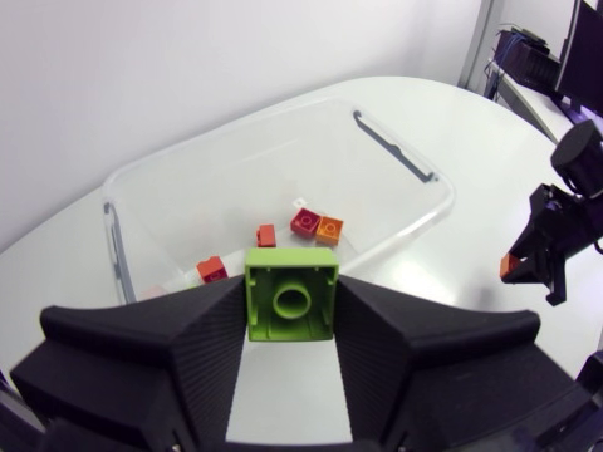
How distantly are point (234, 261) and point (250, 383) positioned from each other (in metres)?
0.16

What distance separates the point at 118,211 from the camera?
22.0 cm

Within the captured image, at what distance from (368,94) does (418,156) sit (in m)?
0.49

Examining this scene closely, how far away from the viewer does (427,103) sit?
2.145ft

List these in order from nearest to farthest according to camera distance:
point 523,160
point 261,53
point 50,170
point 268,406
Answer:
1. point 268,406
2. point 50,170
3. point 261,53
4. point 523,160

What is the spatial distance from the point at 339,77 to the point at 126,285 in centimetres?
73.1

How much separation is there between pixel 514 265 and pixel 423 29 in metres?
0.89

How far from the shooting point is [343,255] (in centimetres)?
38.6

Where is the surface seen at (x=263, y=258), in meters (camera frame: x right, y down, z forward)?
(-0.013, 0.011, 0.099)

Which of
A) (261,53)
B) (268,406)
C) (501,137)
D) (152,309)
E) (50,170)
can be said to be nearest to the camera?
(152,309)

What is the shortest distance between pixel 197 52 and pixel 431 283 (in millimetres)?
539

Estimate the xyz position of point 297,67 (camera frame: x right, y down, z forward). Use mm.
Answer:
(-7, -368, 588)

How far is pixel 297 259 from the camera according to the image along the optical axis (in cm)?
9.9

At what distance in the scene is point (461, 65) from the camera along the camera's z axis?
3.768 ft

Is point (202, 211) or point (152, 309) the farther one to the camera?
point (202, 211)

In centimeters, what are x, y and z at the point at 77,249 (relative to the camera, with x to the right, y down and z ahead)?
(-37.1, 4.7, 36.6)

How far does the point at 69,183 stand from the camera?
0.41 m

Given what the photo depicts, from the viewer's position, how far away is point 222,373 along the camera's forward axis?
0.07 meters

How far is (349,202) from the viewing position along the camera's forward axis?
39.8 centimetres

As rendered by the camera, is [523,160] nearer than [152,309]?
No

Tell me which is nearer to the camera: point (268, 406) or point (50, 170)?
point (268, 406)

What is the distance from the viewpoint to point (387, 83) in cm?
70.5

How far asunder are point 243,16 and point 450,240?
534 millimetres
